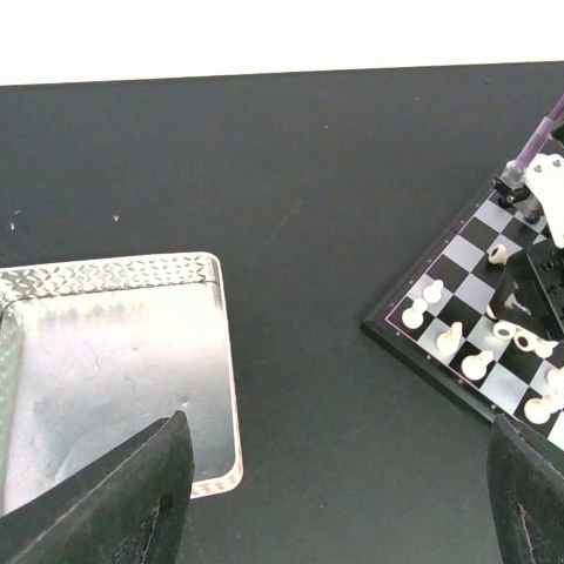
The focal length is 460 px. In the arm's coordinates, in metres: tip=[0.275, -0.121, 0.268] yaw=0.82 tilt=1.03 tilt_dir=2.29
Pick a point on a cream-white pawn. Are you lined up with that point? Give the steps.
Cream-white pawn: at (474, 364)
Spot straight below the gripper: (280, 538)
Gap right in the picture ≈ 0.146 m
Gap up in the picture ≈ 0.127 m
Picture right, in the arm's axes = (cos(yaw), sin(yaw)) = (cos(0.82), sin(0.82)) = (0.682, 0.731)
Picture up, in the arm's axes = (-sin(yaw), cos(yaw)) = (-0.731, 0.682)
Move = gap right * picture right + gap up * picture up = 0.146 * (0.682, 0.731) + 0.127 * (-0.731, 0.682) = (0.007, 0.193) m
Target = tip + move = (0.275, -0.121) + (0.007, 0.193) = (0.282, 0.072) m
Distance to move = sqrt(0.007^2 + 0.193^2) = 0.193 m
Lined up (within 0.02 m)? 0.193 >= 0.02, so no
